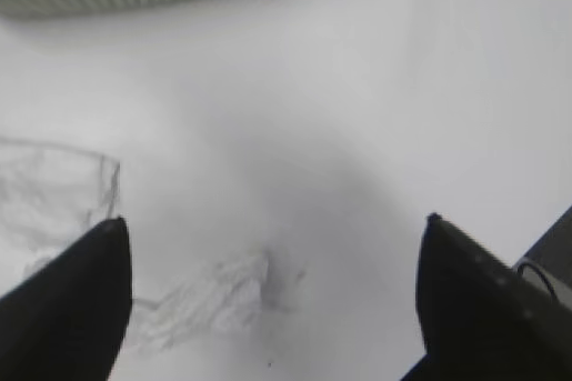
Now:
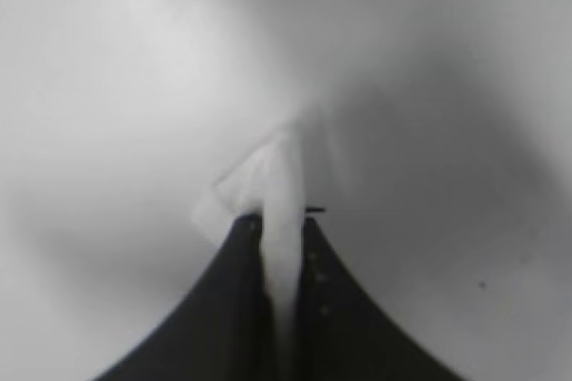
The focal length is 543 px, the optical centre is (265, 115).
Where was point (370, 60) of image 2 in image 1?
[94, 140]
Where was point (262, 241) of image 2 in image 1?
on the gripper
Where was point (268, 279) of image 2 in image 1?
on the gripper
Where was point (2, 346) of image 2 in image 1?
out of view
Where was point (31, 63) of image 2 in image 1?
out of view
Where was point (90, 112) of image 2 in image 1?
out of view
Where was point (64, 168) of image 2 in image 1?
out of view
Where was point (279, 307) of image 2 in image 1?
on the gripper
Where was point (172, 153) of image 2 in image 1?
out of view
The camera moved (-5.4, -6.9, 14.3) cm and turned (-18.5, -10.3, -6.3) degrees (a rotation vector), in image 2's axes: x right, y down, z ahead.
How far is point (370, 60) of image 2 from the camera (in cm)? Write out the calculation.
Match in image 1: (94, 140)
Lens distortion: small
Corrected for the turn = (94, 140) rotated by (18.5, 10.3, 6.3) degrees = (200, -51)
Disparity in x = 200 − 370 = -170 px
Pixels from centre = 200 − 265 = -65 px
Depth = (focal length × move right − pixels from centre × move ahead) ÷ disparity = (543 × (-5.4) − (-65) × 14.3) ÷ (-170) = (-2932.2 − (-929.5)) ÷ (-170) = -2002.7 ÷ (-170) = 11.8 cm
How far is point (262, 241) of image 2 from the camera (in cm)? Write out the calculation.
Match in image 1: it moves with the camera, so can't triangulate
Depth by eye ≈ 10.5 cm
